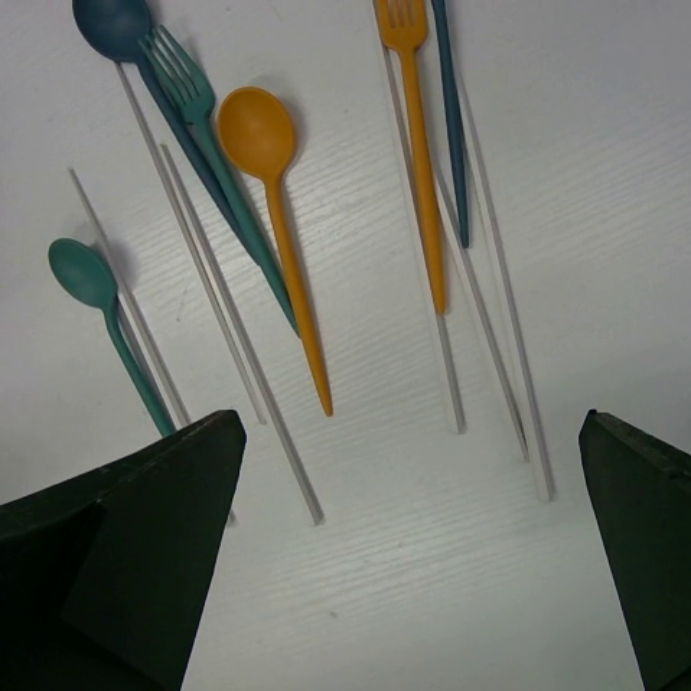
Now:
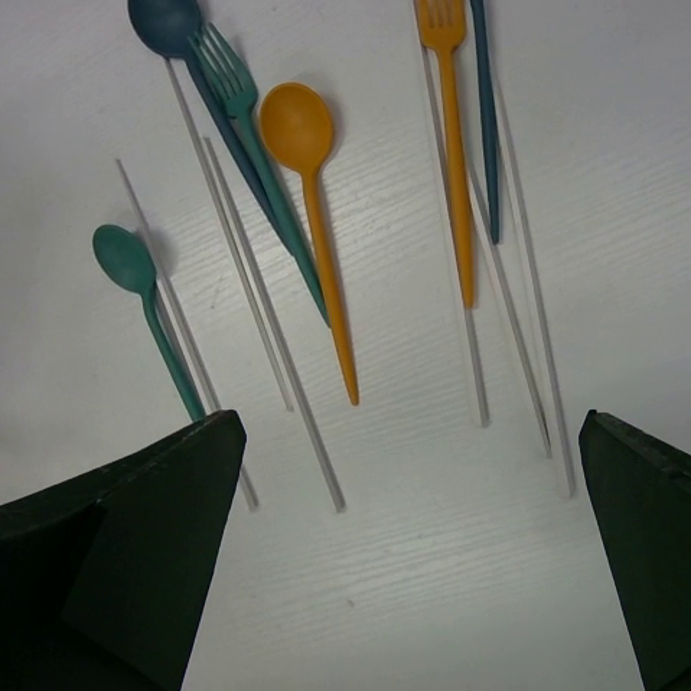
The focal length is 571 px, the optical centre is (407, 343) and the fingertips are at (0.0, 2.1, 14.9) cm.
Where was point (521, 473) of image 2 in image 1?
[499, 478]
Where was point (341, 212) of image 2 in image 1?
[307, 219]
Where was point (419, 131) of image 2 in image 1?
[384, 134]
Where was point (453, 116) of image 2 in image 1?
[418, 118]
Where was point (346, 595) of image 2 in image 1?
[328, 606]
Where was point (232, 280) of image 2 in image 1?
[198, 292]
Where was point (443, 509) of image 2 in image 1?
[423, 517]
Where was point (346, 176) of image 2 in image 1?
[311, 182]
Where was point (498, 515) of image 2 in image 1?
[478, 521]
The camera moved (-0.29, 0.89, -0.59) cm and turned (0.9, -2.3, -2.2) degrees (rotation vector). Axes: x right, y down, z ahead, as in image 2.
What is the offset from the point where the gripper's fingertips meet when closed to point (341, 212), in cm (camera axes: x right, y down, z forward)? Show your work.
In image 1: (307, 219)
Lens distortion: small
Without the rotation = (307, 219) rotated by (-0.9, 2.3, 2.2) degrees = (335, 226)
Parallax in y = 226 - 212 = 14 px
Pixels from centre = 226 - 343 = -117 px
Depth = (focal length * move down - pixels from centre * move ahead) / parallax = (571 * 0.89 - (-117) * (-0.59)) / 14 = (508.19 - 69.03) / 14 = 439.16 / 14 = 31.4 cm
Right of the camera = (x - centre x) * depth / focal length = (341 - 407) * 31.4 / 571 = -3.6 cm
Down from the camera = (y - centre y) * depth / focal length = (212 - 343) * 31.4 / 571 = -7.2 cm
From the fingertips = (right, down, depth) - fingertips = (-3.6, -7.2, 31.4) - (0.0, 2.1, 14.9) = (-3.6, -9.3, 16.5) cm
Would closing now pinch that exact spot? no
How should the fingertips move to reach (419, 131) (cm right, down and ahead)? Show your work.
In image 1: (384, 134)
Lens distortion: small
Without the rotation = (384, 134) rotated by (-0.9, 2.3, 2.2) degrees = (415, 144)
Parallax in y = 144 - 131 = 13 px
Pixels from centre = 144 - 343 = -199 px
Depth = (focal length * move down - pixels from centre * move ahead) / parallax = (571 * 0.89 - (-199) * (-0.59)) / 13 = (508.19 - 117.41) / 13 = 390.78 / 13 = 30.1 cm
Right of the camera = (x - centre x) * depth / focal length = (419 - 407) * 30.1 / 571 = 0.6 cm
Down from the camera = (y - centre y) * depth / focal length = (131 - 343) * 30.1 / 571 = -11.2 cm
From the fingertips = (right, down, depth) - fingertips = (0.6, -11.2, 30.1) - (0.0, 2.1, 14.9) = (0.6, -13.3, 15.2) cm
Would closing now pinch that exact spot? no
